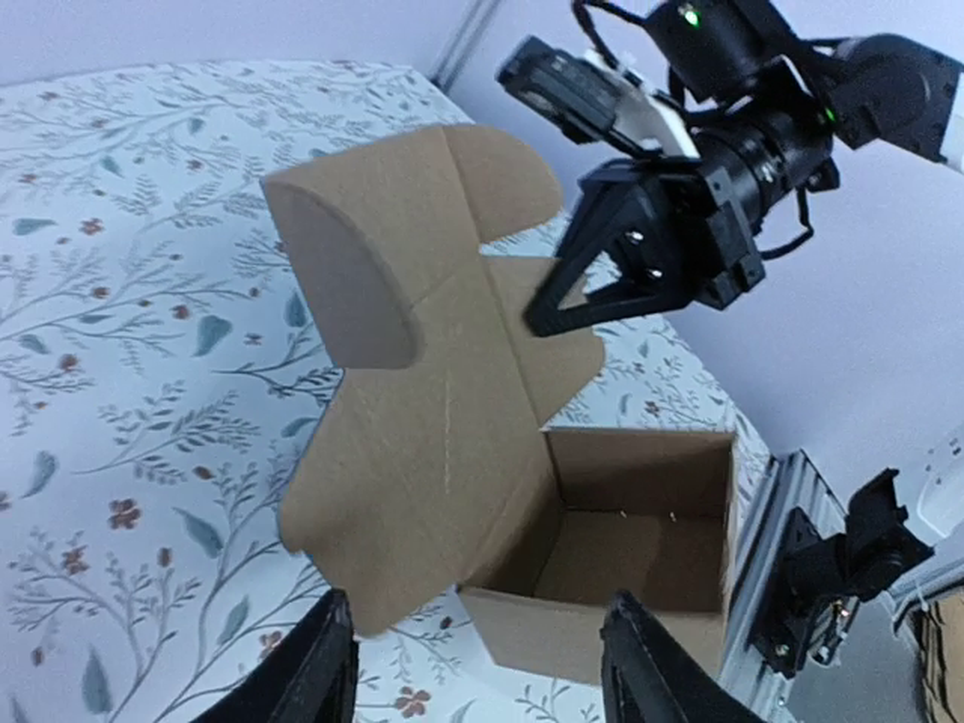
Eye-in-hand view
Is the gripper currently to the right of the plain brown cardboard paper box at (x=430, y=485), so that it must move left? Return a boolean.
true

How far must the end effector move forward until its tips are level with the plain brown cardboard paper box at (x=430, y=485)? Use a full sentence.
The approach depth from the fingertips to the plain brown cardboard paper box at (x=430, y=485) is about 9.8cm.

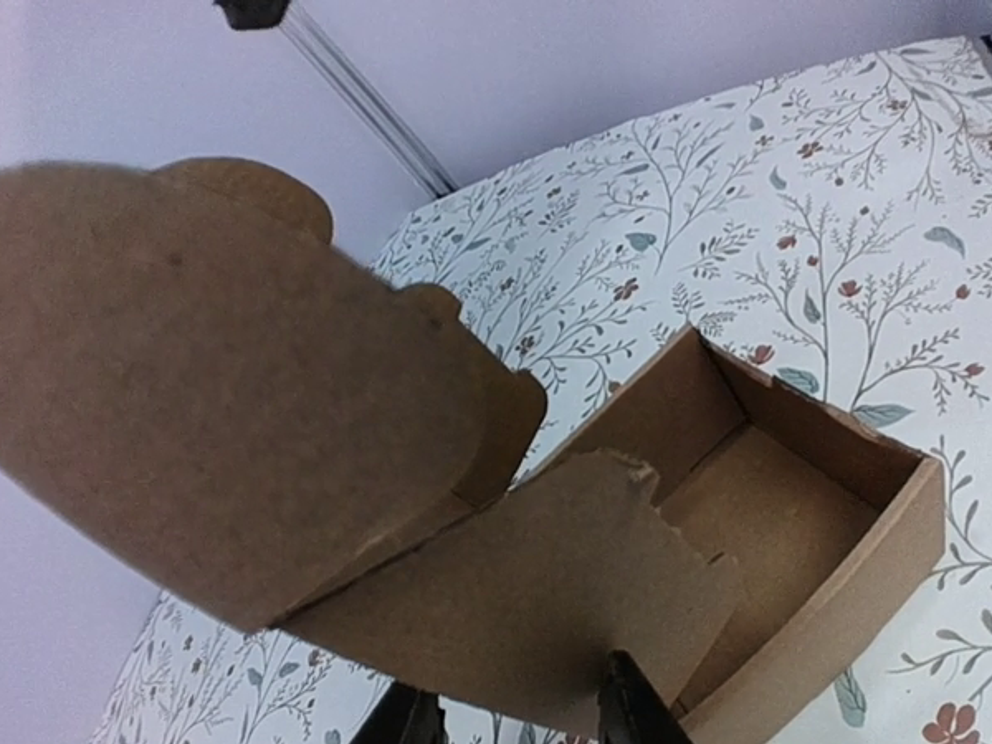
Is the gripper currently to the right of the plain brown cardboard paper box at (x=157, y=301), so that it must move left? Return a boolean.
true

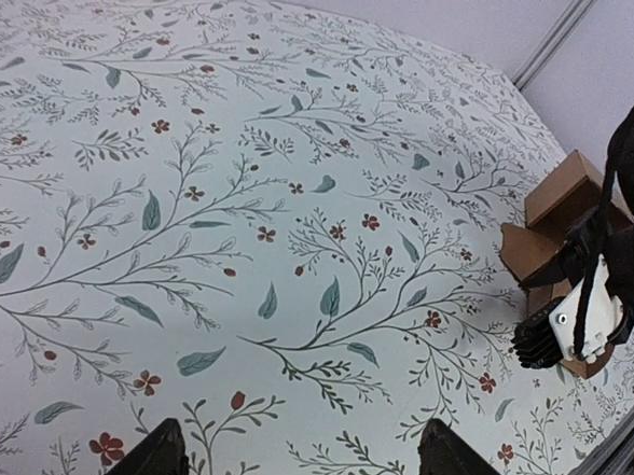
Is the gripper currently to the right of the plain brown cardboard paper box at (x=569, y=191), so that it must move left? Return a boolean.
false

